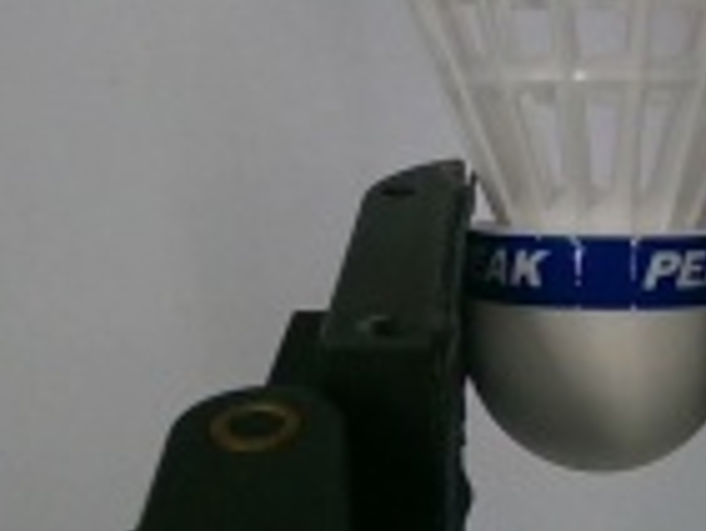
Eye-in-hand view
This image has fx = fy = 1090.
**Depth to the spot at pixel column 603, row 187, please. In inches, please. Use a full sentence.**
The estimated depth of the spot at pixel column 603, row 187 from the camera is 3.0 in.

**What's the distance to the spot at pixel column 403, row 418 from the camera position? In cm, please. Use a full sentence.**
The spot at pixel column 403, row 418 appears at a camera distance of 6.9 cm.

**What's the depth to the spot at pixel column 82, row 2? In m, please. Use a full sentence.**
From the viewpoint of this photo, the spot at pixel column 82, row 2 is 0.249 m away.

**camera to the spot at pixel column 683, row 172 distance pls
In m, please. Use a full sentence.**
The camera sees the spot at pixel column 683, row 172 at a depth of 0.075 m.

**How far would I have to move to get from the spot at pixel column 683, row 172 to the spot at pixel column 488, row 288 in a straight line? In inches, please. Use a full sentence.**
Going straight from the spot at pixel column 683, row 172 to the spot at pixel column 488, row 288 covers 0.7 in.

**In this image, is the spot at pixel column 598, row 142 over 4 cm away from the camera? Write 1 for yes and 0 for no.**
1

